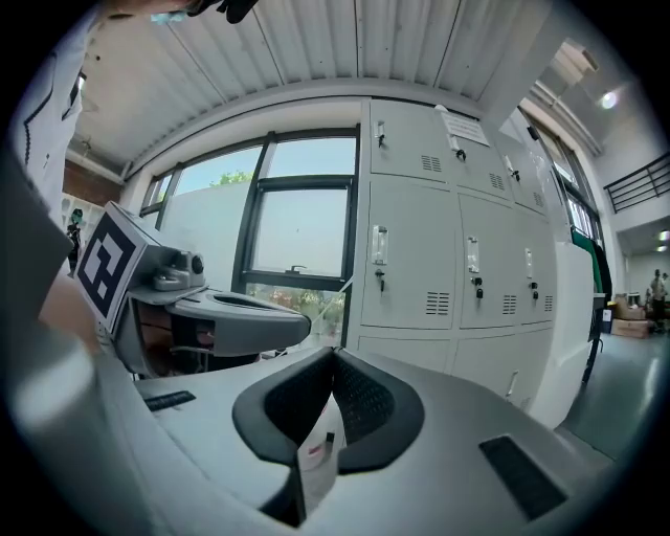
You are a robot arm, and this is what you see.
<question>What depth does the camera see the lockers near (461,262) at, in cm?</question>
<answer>37.8 cm</answer>
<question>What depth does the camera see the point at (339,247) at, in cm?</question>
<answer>114.8 cm</answer>
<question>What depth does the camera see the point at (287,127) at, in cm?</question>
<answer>126.9 cm</answer>
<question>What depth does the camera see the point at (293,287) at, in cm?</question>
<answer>117.2 cm</answer>
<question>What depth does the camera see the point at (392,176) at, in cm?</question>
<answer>42.5 cm</answer>
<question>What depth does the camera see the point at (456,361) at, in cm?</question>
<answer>34.8 cm</answer>
